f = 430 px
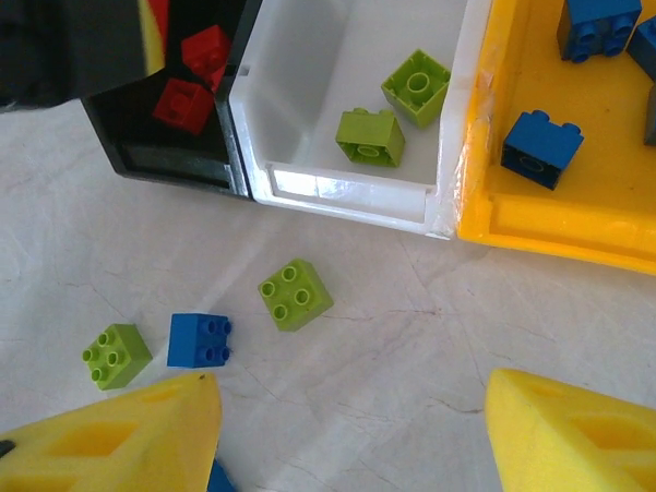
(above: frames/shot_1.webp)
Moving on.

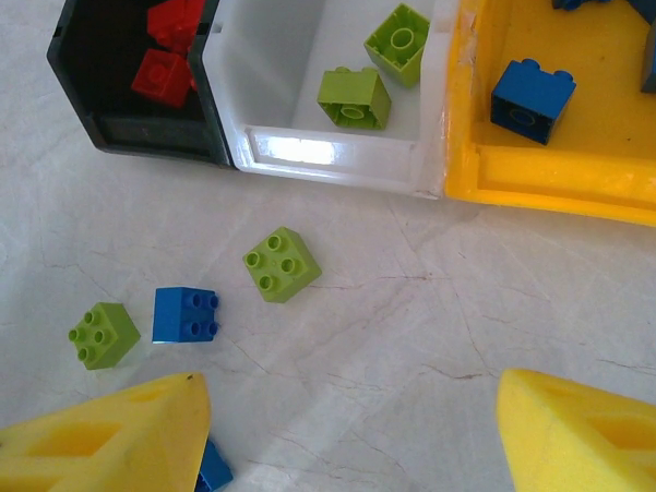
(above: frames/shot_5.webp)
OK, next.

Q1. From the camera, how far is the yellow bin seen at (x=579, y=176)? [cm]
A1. 17.4 centimeters.

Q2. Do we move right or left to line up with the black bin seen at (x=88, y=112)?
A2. Left.

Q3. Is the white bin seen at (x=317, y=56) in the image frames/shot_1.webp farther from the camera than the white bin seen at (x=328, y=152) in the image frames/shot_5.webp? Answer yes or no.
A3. Yes.

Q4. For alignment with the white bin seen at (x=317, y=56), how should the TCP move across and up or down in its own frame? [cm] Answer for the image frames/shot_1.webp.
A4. Left by 2.0 centimeters / up by 5.2 centimeters.

